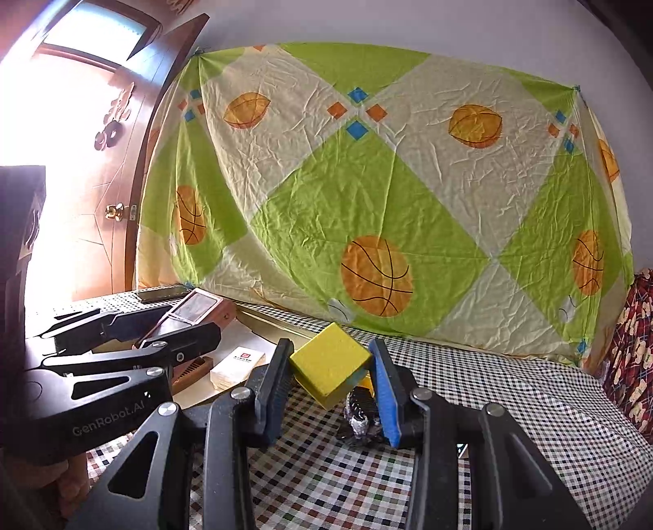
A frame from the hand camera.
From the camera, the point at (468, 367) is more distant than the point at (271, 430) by 33.6 centimeters.
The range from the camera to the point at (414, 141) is 44.9 centimeters.
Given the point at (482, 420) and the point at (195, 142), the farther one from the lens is the point at (195, 142).
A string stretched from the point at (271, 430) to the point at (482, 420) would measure 6.8 centimeters.
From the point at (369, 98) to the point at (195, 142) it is 49.4 centimeters.
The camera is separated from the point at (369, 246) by 49.9 centimeters.
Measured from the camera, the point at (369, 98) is 45.5 centimeters away.
